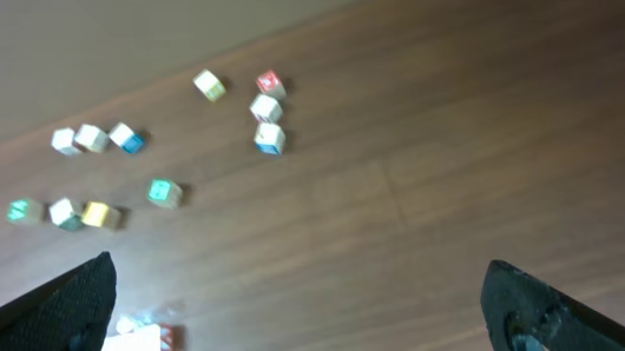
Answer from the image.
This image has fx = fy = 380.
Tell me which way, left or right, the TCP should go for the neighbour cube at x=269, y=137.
Left
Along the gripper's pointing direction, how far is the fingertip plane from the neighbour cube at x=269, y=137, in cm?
41.0 centimeters
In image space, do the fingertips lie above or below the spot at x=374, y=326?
Above
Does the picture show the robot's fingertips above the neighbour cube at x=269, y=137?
No
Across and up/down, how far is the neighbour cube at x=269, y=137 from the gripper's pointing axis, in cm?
Left 4.2 centimeters and down 14.7 centimeters
